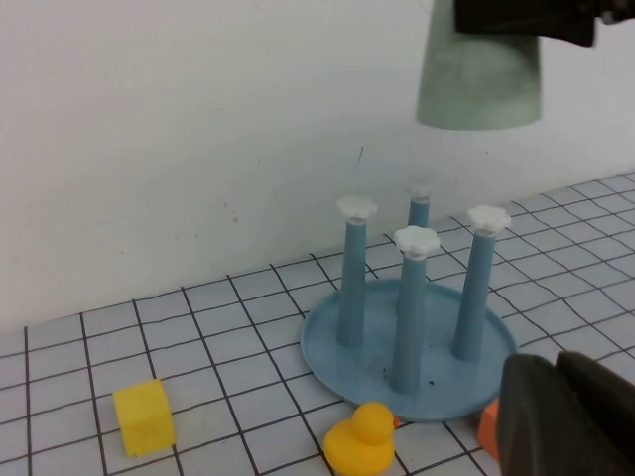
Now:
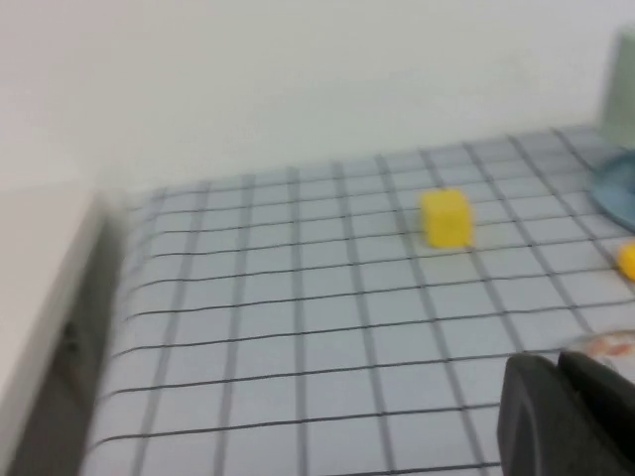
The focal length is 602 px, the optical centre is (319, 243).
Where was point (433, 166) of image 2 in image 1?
[142, 322]
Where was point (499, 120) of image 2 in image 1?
[212, 258]
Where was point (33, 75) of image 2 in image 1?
out of view
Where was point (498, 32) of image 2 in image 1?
[197, 175]
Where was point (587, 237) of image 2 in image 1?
[298, 411]
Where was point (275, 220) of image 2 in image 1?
out of view
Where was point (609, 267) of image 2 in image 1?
[317, 452]
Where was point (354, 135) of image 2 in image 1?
[44, 293]
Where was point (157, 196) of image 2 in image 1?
out of view
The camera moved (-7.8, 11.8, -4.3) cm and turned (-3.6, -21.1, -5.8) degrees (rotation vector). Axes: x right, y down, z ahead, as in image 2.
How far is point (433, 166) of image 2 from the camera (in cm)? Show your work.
Match in image 1: (142, 322)
Lens distortion: small
Without the rotation = (142, 322) rotated by (3.6, 21.1, 5.8) degrees = (364, 275)
Parallax in y = 275 - 166 = 109 px
Pixels from centre = 275 - 243 = 32 px
Depth = (focal length × move down - pixels from centre × move ahead) / parallax = (602 × 11.8 - 32 × (-4.3)) / 109 = (7103.6 - (-137.6)) / 109 = 7241.2 / 109 = 66.4 cm
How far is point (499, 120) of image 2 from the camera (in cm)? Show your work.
Match in image 1: (212, 258)
Lens distortion: small
Without the rotation = (212, 258) rotated by (3.6, 21.1, 5.8) degrees = (437, 220)
Parallax in y = 220 - 120 = 100 px
Pixels from centre = 220 - 243 = -23 px
Depth = (focal length × move down - pixels from centre × move ahead) / parallax = (602 × 11.8 - (-23) × (-4.3)) / 100 = (7103.6 - 98.9) / 100 = 7004.7 / 100 = 70.0 cm
